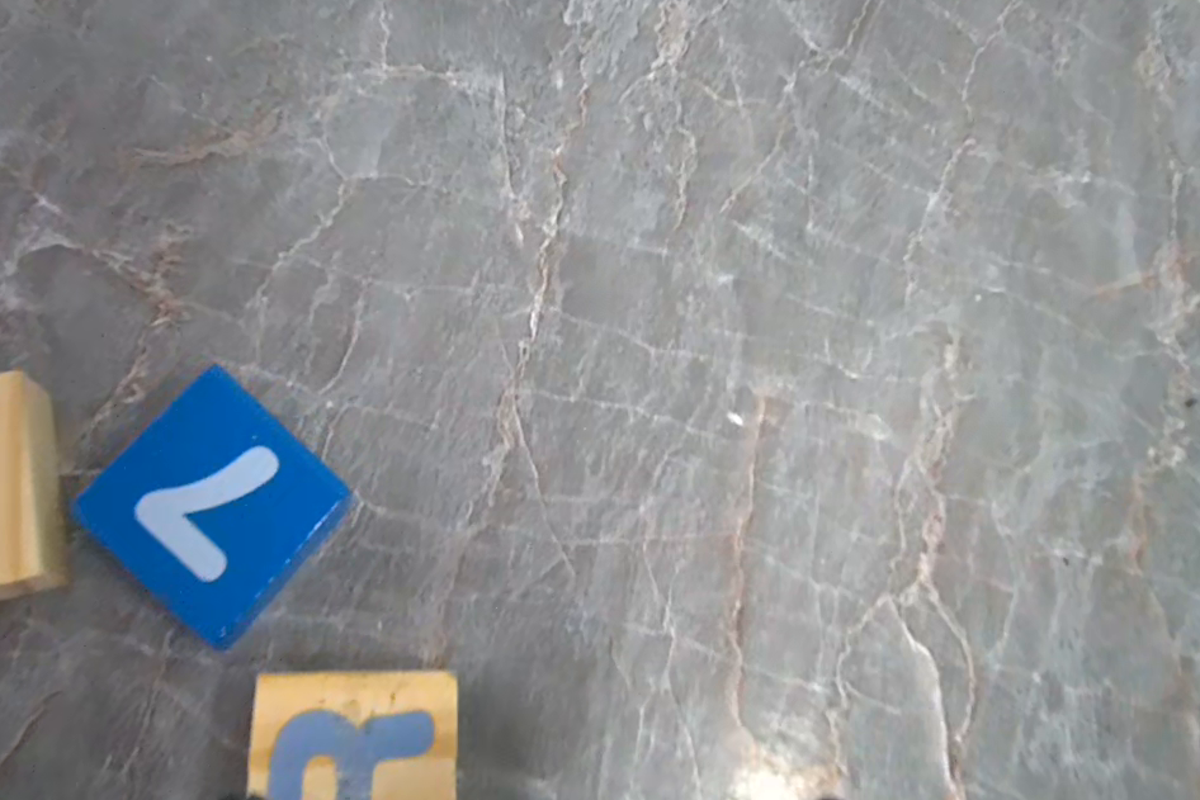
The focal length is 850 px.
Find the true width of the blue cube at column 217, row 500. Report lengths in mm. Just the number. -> 31
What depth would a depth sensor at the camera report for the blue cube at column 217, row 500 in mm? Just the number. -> 129
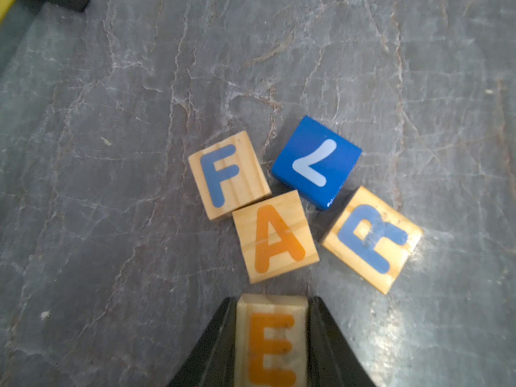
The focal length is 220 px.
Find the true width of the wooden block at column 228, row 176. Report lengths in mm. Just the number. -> 29
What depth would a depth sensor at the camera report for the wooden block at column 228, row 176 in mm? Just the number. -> 96
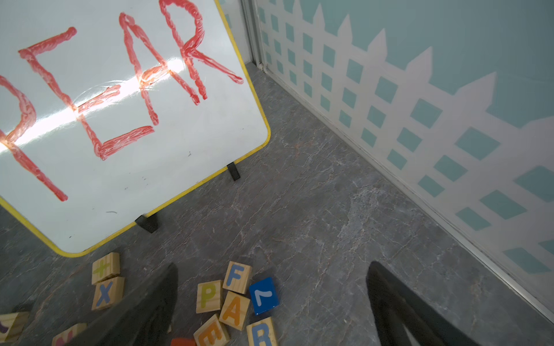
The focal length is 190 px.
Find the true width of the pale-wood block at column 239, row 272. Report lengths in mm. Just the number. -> 32
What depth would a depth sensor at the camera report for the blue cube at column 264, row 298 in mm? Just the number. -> 235
